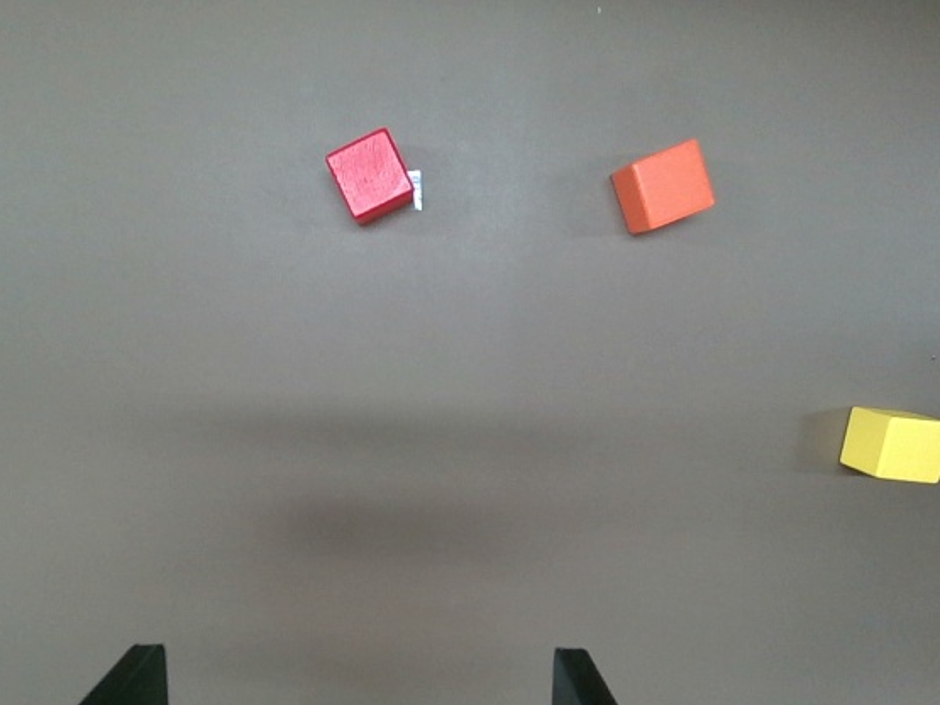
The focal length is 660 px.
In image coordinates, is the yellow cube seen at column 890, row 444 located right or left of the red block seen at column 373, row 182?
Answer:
Right
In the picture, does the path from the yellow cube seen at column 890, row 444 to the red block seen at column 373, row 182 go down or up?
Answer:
Up
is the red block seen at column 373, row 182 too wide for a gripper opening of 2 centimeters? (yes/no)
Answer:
Yes
